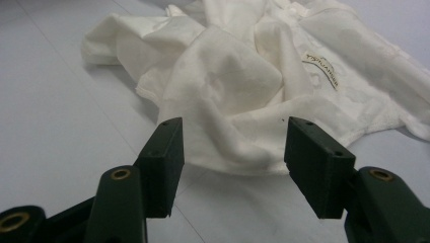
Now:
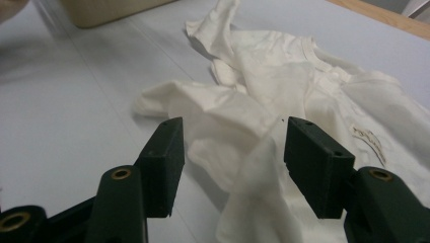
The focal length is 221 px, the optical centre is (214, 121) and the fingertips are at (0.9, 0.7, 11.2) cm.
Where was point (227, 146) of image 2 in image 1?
[168, 70]
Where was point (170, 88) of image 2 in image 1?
[113, 26]
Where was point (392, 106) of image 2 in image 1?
[345, 31]
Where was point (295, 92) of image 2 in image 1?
[248, 17]
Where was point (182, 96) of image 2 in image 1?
[127, 34]
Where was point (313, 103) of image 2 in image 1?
[263, 25]
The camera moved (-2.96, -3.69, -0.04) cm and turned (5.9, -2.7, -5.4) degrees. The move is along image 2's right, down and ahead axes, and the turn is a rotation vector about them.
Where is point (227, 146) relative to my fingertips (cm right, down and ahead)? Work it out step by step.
Same point in image 1: (168, 70)
Lens distortion: small
Without the rotation = (168, 70) rotated by (-5.9, 2.7, 5.4) degrees = (183, 90)
Shift in y = 90 - 146 = -56 px
Pixels from centre = 90 - 121 = -31 px
Depth = (focal length * move down - pixels from centre * move ahead) / shift = (221 * (-3.69) - (-31) * (-0.04)) / (-56) = (-815.49 - 1.24) / (-56) = -816.73 / (-56) = 14.6 cm
Right of the camera = (x - centre x) * depth / focal length = (227 - 214) * 14.6 / 221 = 0.9 cm
Down from the camera = (y - centre y) * depth / focal length = (146 - 121) * 14.6 / 221 = 1.7 cm
From the fingertips = (right, down, depth) - fingertips = (0.9, 1.7, 14.6) - (0.9, 0.7, 11.2) = (0.0, 1.0, 3.4) cm
Between the fingers? no
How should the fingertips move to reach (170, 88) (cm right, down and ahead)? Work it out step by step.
Same point in image 1: (113, 26)
Lens distortion: small
Without the rotation = (113, 26) rotated by (-5.9, 2.7, 5.4) degrees = (137, 45)
Shift in y = 45 - 88 = -43 px
Pixels from centre = 45 - 121 = -76 px
Depth = (focal length * move down - pixels from centre * move ahead) / shift = (221 * (-3.69) - (-76) * (-0.04)) / (-43) = (-815.49 - 3.04) / (-43) = -818.53 / (-43) = 19.0 cm
Right of the camera = (x - centre x) * depth / focal length = (170 - 214) * 19.0 / 221 = -3.8 cm
Down from the camera = (y - centre y) * depth / focal length = (88 - 121) * 19.0 / 221 = -2.8 cm
From the fingertips = (right, down, depth) - fingertips = (-3.8, -2.8, 19.0) - (0.9, 0.7, 11.2) = (-4.7, -3.5, 7.8) cm
Between the fingers? no
